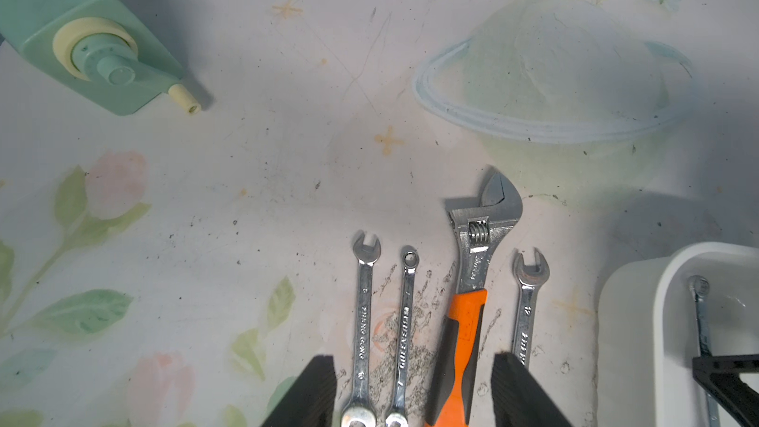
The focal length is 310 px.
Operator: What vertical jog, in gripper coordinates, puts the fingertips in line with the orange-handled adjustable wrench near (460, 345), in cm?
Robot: Down: 10.0 cm
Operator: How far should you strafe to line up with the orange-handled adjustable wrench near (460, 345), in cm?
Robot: Right: 3.1 cm
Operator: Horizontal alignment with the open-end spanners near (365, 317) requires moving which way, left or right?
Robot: Left
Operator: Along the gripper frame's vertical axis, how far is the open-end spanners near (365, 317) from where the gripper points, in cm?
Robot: Down: 9.1 cm
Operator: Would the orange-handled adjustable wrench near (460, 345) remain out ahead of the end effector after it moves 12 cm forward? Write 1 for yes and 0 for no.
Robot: 0
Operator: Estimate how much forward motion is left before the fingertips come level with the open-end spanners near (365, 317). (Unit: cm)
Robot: Roughly 9.2 cm
